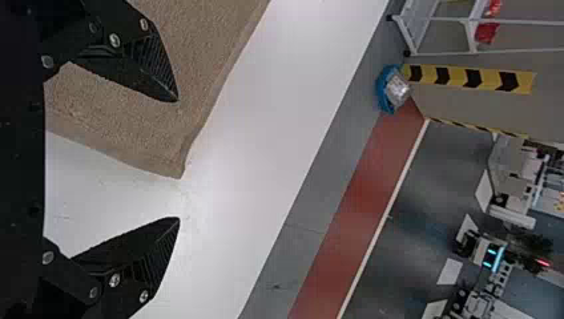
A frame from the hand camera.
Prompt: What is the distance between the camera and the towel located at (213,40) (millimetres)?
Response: Roughly 275 millimetres

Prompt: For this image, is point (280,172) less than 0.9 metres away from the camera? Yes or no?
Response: Yes

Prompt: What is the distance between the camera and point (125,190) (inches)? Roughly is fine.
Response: Roughly 10 inches

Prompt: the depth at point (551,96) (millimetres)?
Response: Roughly 1630 millimetres

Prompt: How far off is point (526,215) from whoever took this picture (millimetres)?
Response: Roughly 7286 millimetres

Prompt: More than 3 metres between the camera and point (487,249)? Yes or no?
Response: Yes

